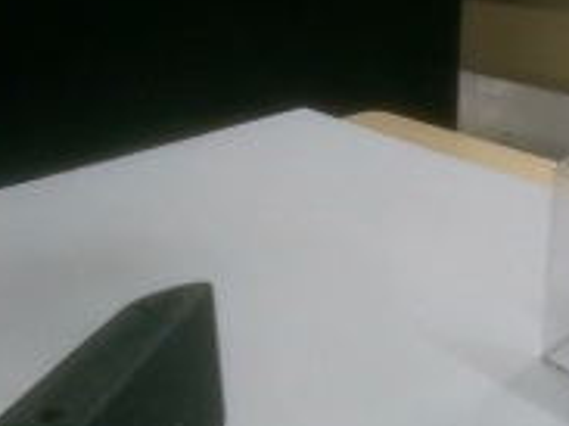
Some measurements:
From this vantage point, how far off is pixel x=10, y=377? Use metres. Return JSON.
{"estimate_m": 0.357}

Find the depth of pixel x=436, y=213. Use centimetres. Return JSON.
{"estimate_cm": 47.5}

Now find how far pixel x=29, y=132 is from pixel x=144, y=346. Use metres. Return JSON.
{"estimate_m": 1.349}

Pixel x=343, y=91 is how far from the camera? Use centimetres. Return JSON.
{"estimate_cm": 170.0}

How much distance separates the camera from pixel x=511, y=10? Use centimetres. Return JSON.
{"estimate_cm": 186.8}

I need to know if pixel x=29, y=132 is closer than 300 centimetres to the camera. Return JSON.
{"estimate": true}

